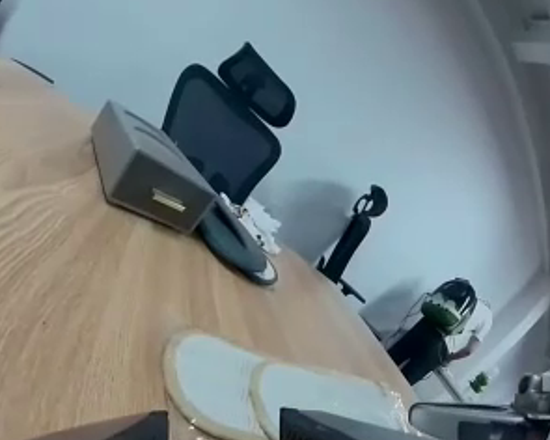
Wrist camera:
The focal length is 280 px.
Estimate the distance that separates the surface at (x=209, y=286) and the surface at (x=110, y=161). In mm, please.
About 181 mm
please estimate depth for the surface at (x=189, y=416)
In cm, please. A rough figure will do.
About 12 cm
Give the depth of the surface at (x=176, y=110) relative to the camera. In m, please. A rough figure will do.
About 0.85 m
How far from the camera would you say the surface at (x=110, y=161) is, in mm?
About 287 mm
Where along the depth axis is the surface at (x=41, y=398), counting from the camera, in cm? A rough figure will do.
About 8 cm
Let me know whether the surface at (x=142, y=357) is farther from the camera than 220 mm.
No
